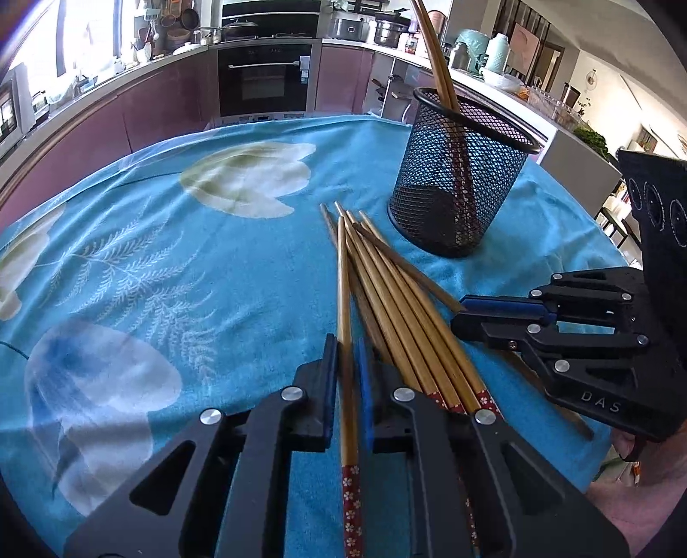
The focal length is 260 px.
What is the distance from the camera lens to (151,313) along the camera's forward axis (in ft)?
0.398

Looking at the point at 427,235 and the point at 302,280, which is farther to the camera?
the point at 427,235

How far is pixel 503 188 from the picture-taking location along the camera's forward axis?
14.0cm

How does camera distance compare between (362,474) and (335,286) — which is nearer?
(362,474)

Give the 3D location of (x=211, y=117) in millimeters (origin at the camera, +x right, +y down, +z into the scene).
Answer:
(-1145, -1363, 1739)

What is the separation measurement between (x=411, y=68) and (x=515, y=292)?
1448 mm

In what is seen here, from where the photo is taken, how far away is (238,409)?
0.102 m

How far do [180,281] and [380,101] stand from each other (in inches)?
75.09

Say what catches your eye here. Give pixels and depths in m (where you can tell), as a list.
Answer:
- oven [266,77]: 1.619 m
- black mesh cup [464,172]
- blue flowered cloth [172,241]: 0.154 m

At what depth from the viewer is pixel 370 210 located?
199 mm

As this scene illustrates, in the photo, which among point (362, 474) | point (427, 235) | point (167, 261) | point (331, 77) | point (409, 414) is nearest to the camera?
point (409, 414)

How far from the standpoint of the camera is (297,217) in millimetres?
183

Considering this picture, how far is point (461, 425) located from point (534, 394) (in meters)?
0.100

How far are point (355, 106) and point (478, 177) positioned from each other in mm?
2344

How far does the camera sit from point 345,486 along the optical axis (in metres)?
0.083

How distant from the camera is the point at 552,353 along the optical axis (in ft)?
0.286

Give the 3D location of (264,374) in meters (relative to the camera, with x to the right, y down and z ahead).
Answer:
(-0.039, 0.046, 0.115)

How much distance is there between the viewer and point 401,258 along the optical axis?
0.164 meters
